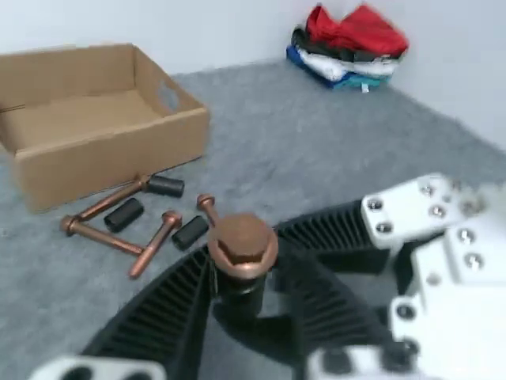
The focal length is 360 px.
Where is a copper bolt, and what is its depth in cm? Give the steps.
Pixel: (171, 218)
Edge pixels: (129, 270), (177, 213)
Apparent size = √((177 − 129)² + (270 − 213)²) = 75 px
Physical size ≈ 6.8 cm
Depth = focal length × physical size / apparent size = 360 × 6.8 / 75 = 32.6 cm
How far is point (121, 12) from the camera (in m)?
0.479
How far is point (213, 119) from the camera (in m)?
0.498
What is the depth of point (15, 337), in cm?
24.7
